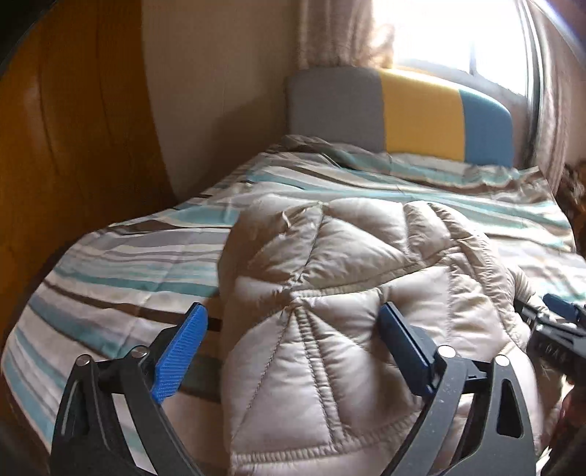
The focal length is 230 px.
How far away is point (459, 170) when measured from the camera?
2.340ft

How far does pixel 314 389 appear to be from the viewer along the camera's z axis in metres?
0.090

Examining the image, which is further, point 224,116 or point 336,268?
point 224,116

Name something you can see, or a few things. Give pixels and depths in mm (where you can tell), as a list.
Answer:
- headboard [403, 113]: 689 mm
- beige quilted puffer jacket [348, 304]: 118 mm
- bright window [457, 37]
- wooden wardrobe [73, 146]
- striped bed [128, 264]: 341 mm

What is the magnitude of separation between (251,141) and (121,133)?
0.791 meters

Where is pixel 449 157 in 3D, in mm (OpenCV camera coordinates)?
(646, -359, 723)

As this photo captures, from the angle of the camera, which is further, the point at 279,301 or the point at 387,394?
the point at 279,301

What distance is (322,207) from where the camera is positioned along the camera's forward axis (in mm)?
178

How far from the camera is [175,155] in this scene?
129.1 cm

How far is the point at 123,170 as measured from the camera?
977 mm

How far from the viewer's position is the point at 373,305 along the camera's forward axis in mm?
116

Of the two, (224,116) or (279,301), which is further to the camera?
(224,116)

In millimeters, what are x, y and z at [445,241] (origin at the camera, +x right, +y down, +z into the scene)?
(107, -2, 133)

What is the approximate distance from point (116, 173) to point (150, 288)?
1.093m

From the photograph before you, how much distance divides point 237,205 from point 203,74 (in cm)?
103.4

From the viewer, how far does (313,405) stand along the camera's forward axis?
8.3 centimetres

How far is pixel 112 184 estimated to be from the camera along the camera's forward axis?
91.2cm

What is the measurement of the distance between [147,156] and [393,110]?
1391 millimetres
